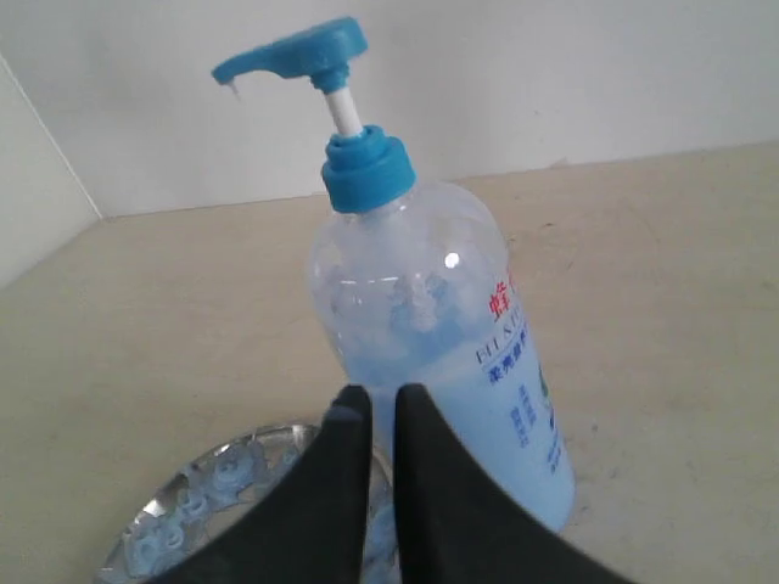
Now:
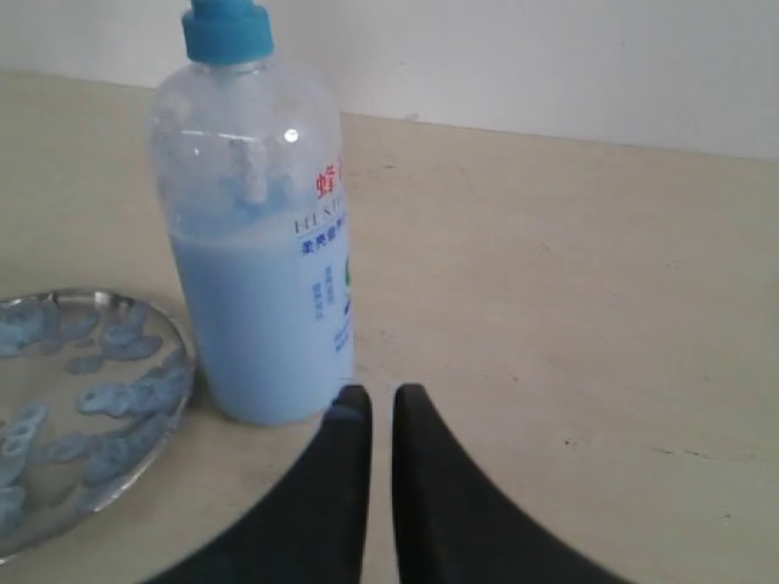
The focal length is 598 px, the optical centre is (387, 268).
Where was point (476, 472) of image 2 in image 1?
on the gripper
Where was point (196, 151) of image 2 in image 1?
[359, 300]
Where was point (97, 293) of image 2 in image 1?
[294, 427]
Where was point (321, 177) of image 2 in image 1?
[493, 297]
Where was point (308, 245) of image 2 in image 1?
[495, 372]
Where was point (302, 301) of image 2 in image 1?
[501, 430]
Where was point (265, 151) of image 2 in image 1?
[429, 290]
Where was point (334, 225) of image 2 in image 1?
[517, 341]
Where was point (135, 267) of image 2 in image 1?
[322, 390]
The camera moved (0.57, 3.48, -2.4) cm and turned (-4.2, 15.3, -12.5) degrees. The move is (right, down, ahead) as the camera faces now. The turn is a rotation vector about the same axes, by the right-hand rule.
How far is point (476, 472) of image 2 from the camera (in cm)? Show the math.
In image 1: it moves with the camera, so can't triangulate
Estimated depth ~ 8.5 cm
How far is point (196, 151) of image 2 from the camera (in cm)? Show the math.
In image 1: (359, 300)
Lens distortion: small
Without the rotation = (359, 300) rotated by (4.2, -15.3, 12.5) degrees = (192, 232)
Shift in y = 232 - 151 = 81 px
Pixels from centre = 232 - 268 = -36 px
Depth = (focal length * move down - pixels from centre * move ahead) / shift = (598 * 3.48 - (-36) * (-2.4)) / 81 = (2081.04 - 86.4) / 81 = 1994.64 / 81 = 24.6 cm
